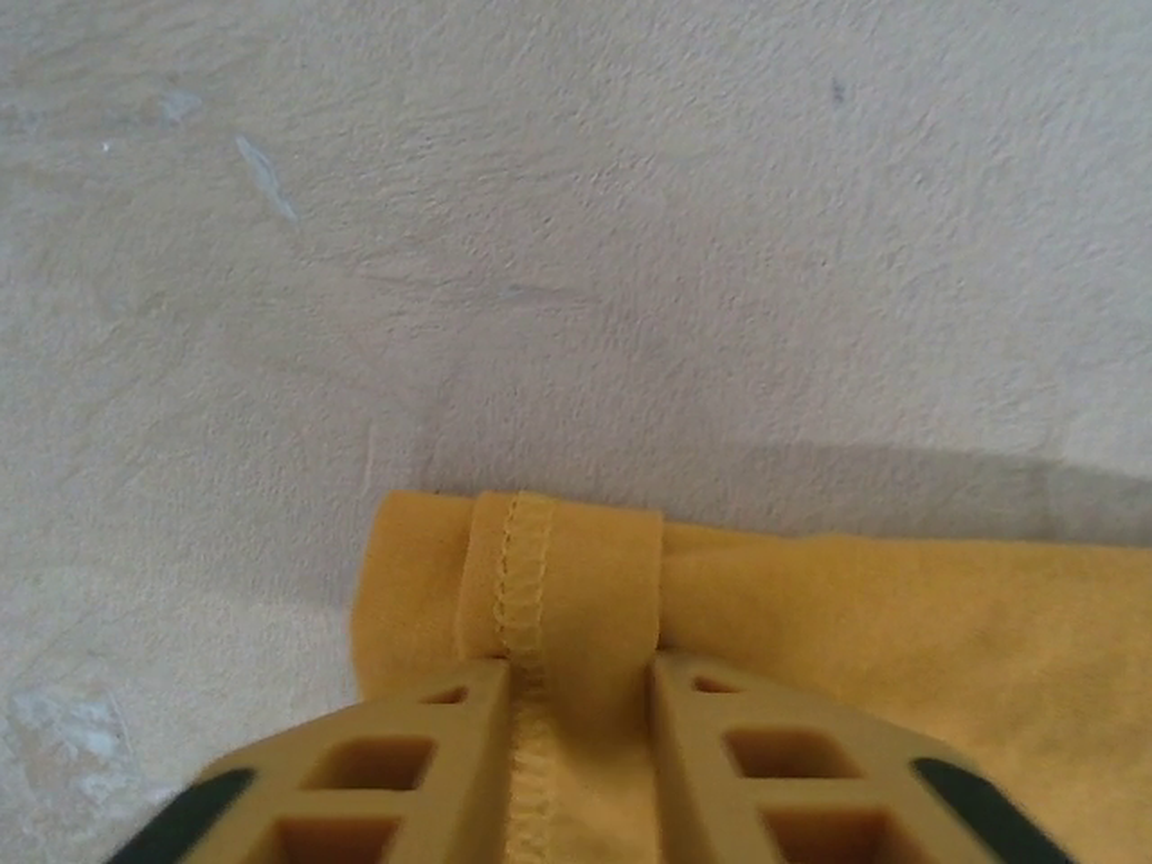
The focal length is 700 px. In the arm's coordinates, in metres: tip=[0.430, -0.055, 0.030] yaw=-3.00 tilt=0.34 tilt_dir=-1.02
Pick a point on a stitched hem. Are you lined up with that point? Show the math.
Stitched hem: at (528, 576)
Going straight down, the gripper lands at: (574, 683)
Gap right in the picture: about -0.006 m
Gap up in the picture: about 0.015 m
Picture right, in the arm's axes = (cos(yaw), sin(yaw)) = (cos(-3.00), sin(-3.00)) = (-0.990, -0.141)
Picture up, in the arm's axes = (-sin(yaw), cos(yaw)) = (0.141, -0.990)
Move = gap right * picture right + gap up * picture up = -0.006 * (-0.990, -0.141) + 0.015 * (0.141, -0.990) = (0.008, -0.014) m
Target = tip + move = (0.430, -0.055) + (0.008, -0.014) = (0.438, -0.069) m
Distance to move = sqrt(0.008^2 + (-0.014)^2) = 0.016 m
Lined up (within 0.02 m)? 0.016 < 0.02, so yes
